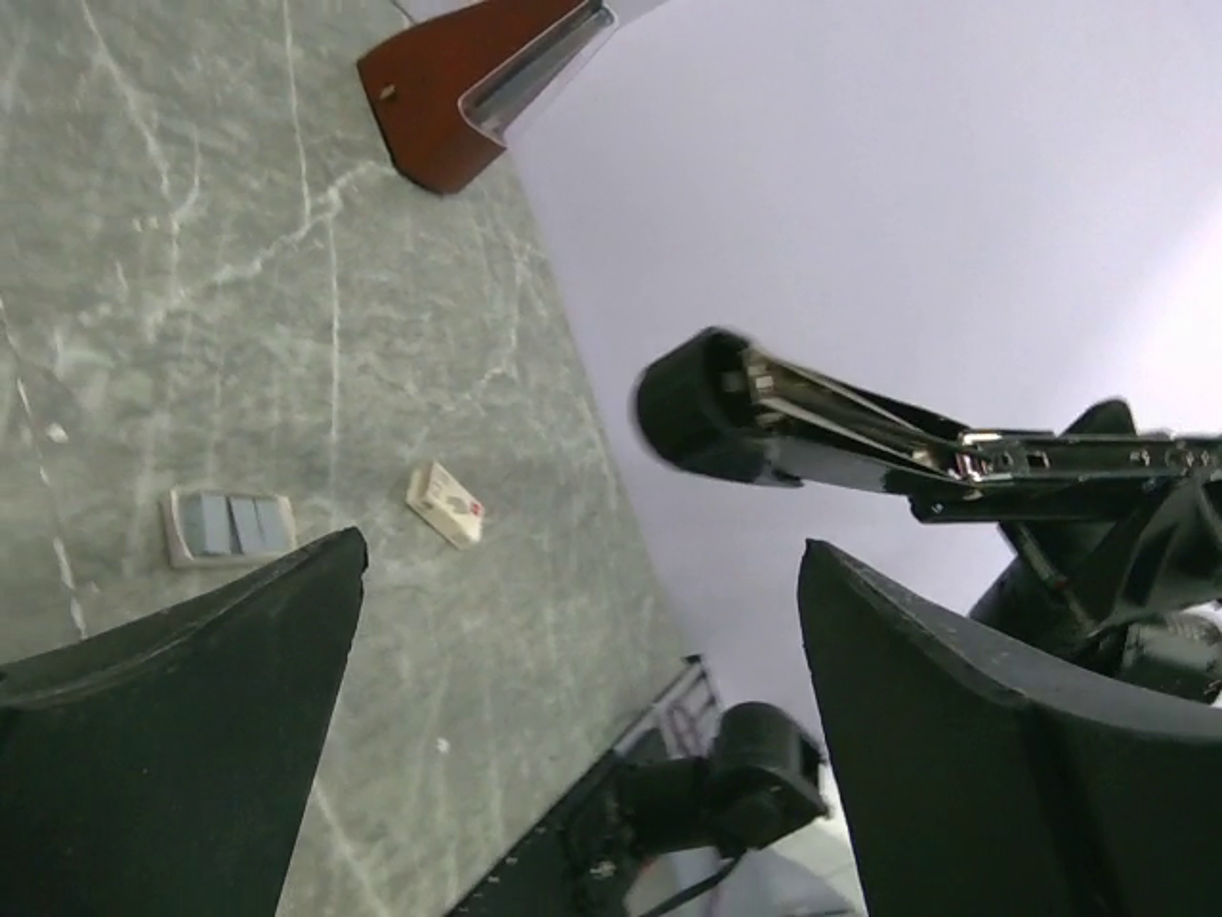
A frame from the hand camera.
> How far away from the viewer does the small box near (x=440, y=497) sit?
46.8 centimeters
